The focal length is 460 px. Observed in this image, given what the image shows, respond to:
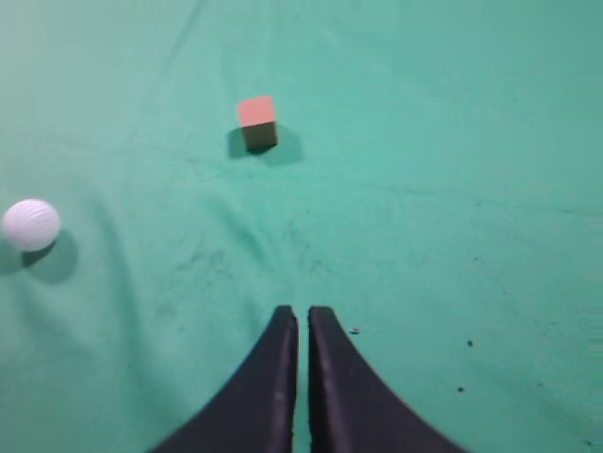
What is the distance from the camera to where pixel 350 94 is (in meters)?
0.450

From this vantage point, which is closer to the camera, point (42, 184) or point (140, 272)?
point (140, 272)

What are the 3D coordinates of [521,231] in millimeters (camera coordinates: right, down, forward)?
(165, 17, 352)

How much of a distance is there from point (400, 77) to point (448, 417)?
12.14 inches

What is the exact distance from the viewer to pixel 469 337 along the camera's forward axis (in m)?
0.312

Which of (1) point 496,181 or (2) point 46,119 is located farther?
(2) point 46,119

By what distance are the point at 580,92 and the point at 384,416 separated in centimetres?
45.0

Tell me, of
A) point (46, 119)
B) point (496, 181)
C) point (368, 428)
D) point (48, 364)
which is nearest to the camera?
point (368, 428)

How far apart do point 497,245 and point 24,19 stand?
1.961 feet

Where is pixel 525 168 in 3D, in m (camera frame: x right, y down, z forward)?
(0.183, -0.034, 0.384)

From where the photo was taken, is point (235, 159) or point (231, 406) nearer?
point (231, 406)

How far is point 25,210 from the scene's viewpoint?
13.89 inches

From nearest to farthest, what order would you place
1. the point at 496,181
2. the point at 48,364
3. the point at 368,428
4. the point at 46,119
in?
the point at 368,428 < the point at 48,364 < the point at 496,181 < the point at 46,119

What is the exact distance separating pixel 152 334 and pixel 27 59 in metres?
0.383

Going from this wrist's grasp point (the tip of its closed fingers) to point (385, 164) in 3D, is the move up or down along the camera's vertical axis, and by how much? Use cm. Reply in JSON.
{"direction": "up", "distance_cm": 6.4}

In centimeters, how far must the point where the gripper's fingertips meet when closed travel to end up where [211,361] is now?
22.1

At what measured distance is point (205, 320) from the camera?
335 millimetres

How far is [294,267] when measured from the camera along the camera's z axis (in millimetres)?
352

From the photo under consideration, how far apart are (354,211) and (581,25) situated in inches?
12.60

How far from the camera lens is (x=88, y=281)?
0.361 m

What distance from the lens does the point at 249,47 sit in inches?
19.74

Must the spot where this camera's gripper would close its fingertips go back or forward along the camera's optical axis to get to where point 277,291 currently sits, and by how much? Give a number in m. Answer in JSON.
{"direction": "forward", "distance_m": 0.221}

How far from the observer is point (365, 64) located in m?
0.471

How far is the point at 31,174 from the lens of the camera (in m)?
0.431

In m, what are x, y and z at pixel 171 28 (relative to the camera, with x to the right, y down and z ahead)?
(-0.151, -0.206, 0.532)

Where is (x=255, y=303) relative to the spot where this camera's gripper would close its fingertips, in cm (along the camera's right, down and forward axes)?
(-3.4, 4.3, 21.8)

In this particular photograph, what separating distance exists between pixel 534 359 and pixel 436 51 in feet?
1.013
